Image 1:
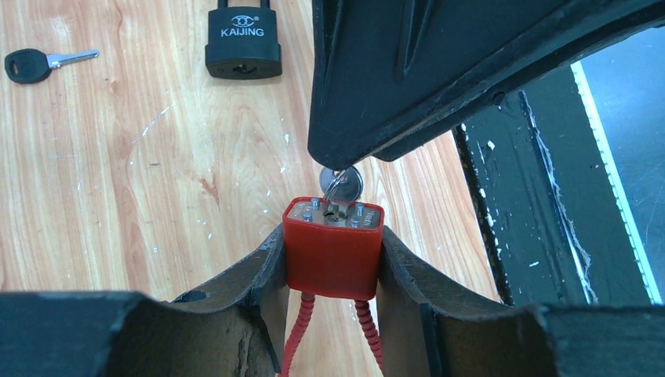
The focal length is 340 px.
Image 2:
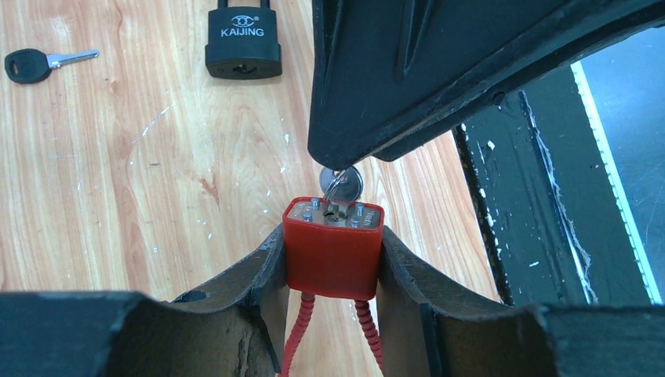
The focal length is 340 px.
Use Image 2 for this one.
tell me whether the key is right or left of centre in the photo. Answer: left
